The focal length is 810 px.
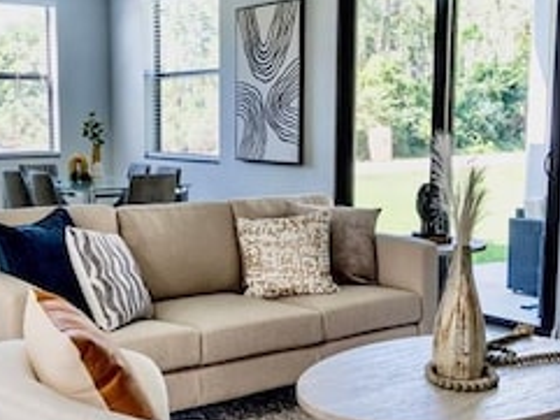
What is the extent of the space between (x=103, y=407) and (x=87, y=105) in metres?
6.61

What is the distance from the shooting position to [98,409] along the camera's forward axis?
58.1 inches

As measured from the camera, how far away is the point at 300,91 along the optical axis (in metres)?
5.77

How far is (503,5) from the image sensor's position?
4.64 metres

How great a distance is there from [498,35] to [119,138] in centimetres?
428

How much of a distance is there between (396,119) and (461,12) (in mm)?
798

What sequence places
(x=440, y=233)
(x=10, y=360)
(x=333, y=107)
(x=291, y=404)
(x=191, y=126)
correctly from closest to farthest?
1. (x=10, y=360)
2. (x=291, y=404)
3. (x=440, y=233)
4. (x=333, y=107)
5. (x=191, y=126)

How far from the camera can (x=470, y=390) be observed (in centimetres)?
229

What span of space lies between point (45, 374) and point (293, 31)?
4.46m

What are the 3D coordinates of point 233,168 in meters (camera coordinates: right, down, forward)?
(-0.39, -0.33, 6.49)

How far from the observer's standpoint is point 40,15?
7502 millimetres

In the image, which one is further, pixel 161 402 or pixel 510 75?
pixel 510 75

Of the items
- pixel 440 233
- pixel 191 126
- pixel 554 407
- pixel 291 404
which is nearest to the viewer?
pixel 554 407

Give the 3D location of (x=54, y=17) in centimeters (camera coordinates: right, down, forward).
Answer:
(-214, -182, 754)

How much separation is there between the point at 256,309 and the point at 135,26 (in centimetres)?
489

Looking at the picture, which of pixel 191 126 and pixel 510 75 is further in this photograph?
pixel 191 126

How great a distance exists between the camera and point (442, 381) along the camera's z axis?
2.33 m

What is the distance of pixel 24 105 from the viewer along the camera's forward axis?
746cm

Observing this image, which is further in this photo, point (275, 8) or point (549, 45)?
point (275, 8)

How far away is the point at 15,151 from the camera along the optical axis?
292 inches

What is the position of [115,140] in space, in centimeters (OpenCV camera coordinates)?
(-166, -69, 796)

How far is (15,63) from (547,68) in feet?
16.1

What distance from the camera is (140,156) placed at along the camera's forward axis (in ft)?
25.0
